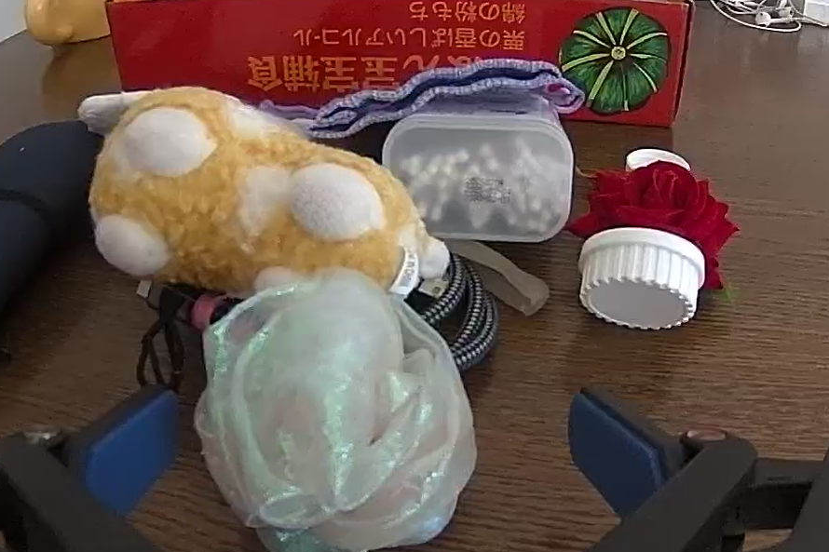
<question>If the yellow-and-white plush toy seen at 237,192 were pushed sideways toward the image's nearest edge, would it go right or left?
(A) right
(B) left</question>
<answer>B</answer>
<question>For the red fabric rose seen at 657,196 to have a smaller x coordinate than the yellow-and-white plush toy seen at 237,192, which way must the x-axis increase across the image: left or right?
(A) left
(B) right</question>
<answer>A</answer>
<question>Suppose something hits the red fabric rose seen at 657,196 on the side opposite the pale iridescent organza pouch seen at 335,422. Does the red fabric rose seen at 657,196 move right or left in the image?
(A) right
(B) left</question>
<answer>B</answer>
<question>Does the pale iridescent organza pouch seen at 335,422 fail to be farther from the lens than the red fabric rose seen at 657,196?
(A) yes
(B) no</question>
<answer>A</answer>
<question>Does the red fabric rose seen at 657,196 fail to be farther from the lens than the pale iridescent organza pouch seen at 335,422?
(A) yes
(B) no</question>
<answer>B</answer>
